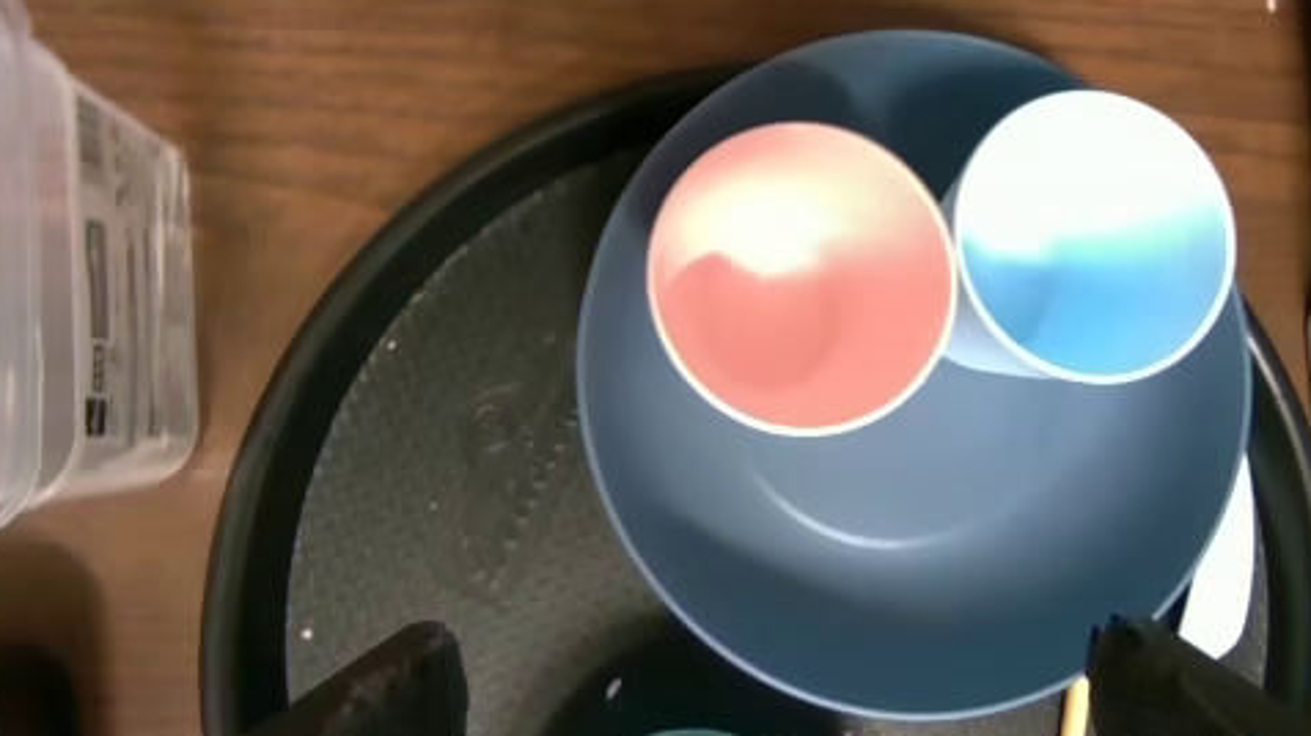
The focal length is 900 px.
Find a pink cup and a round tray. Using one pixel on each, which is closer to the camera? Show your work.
Pink cup: at (803, 278), depth ≈ 23.8 cm
Round tray: at (410, 512), depth ≈ 28.3 cm
Comparison: 23.8 < 28.3
Closer: pink cup
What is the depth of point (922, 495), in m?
0.303
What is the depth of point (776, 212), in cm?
23.1
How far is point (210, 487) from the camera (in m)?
0.279
